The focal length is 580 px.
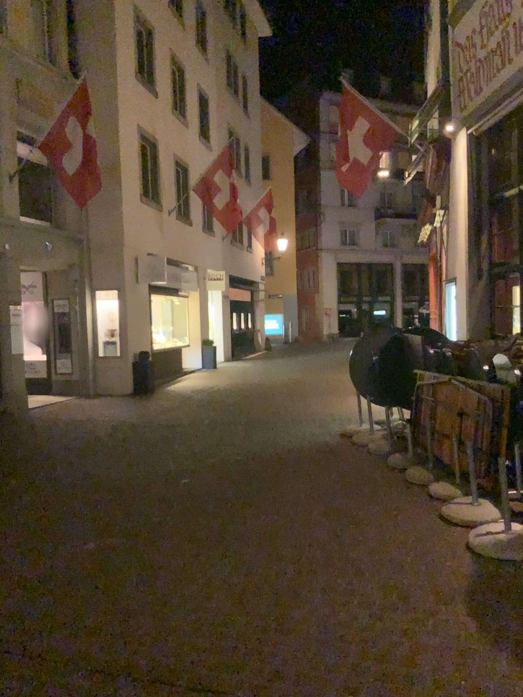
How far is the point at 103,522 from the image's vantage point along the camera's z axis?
459cm

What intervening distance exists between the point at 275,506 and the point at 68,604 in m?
1.80

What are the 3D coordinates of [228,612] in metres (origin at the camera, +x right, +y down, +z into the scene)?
(-0.17, 1.42, 3.04)

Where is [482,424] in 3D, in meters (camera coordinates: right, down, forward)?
(1.68, 0.64, 4.41)

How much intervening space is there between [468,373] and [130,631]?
3.19 metres

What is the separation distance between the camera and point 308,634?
9.09 feet

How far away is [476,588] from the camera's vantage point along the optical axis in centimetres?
304

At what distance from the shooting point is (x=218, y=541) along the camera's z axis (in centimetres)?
401

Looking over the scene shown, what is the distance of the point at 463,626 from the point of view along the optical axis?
2697 millimetres

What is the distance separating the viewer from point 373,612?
290 cm

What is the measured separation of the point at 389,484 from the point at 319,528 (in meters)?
1.06

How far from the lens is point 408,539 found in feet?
12.3

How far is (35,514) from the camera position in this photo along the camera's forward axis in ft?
16.2

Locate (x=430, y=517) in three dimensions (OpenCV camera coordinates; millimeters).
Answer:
(1196, 1242, 4094)

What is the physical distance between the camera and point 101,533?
437 centimetres
